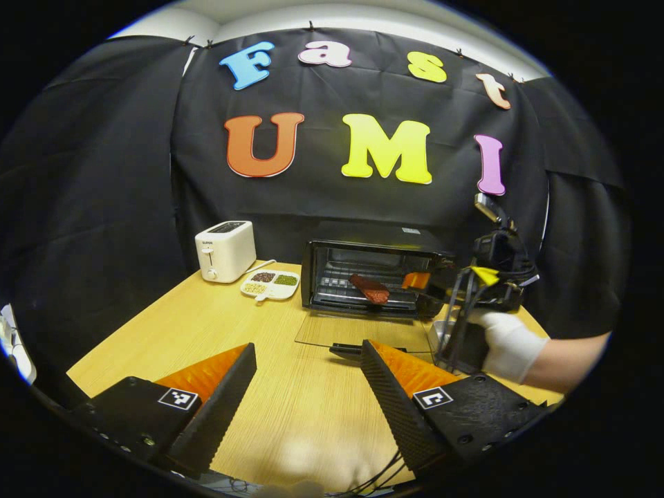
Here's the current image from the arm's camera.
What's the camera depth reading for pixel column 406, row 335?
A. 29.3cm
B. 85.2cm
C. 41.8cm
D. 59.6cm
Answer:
C.
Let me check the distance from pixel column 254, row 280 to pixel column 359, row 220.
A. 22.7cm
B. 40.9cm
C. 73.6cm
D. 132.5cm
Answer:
B.
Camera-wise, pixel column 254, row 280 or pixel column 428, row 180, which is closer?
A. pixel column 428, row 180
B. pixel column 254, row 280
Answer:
B.
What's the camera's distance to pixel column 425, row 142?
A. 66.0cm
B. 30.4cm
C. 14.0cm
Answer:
A.
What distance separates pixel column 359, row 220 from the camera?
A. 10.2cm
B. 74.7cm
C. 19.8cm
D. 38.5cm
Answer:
B.
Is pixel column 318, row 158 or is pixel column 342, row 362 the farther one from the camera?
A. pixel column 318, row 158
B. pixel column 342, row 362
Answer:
A.
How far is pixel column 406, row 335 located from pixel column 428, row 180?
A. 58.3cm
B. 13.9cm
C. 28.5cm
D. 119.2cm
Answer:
A.
